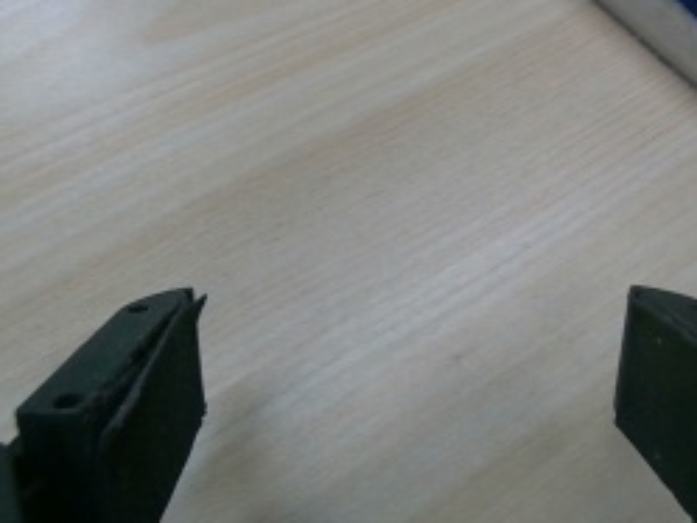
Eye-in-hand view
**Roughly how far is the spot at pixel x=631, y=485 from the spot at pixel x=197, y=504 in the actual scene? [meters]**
~0.080 m

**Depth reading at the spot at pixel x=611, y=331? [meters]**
~0.124 m

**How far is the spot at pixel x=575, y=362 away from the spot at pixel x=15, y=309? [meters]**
~0.116 m

